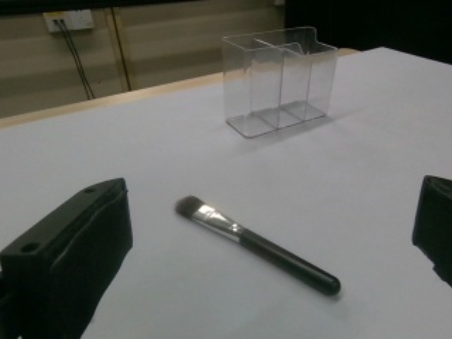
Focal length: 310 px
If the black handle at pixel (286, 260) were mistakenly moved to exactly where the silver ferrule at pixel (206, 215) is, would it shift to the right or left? left
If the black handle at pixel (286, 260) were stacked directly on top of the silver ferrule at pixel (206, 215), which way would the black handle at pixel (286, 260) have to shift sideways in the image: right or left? left
